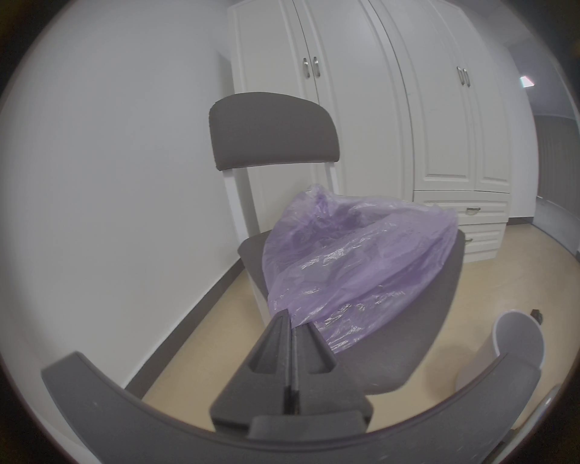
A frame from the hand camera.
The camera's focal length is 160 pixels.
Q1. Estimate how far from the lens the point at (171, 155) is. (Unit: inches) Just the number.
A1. 20.8

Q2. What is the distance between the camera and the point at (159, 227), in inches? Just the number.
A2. 19.4

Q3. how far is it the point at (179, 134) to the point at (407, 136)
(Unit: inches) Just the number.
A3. 40.1

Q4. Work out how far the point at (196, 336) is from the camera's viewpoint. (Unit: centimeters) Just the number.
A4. 55.6

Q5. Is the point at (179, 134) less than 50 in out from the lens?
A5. yes

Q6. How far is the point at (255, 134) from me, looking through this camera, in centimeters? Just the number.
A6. 32.4

